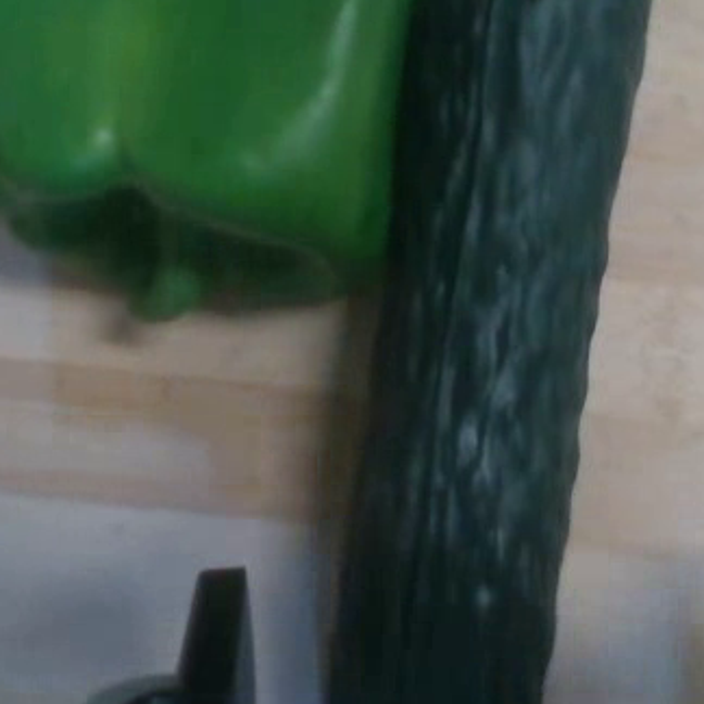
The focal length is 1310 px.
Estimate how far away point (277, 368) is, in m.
0.229
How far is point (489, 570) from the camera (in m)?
0.193
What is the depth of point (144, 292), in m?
0.210
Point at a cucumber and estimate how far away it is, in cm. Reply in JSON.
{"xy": [503, 359], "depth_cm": 19.3}
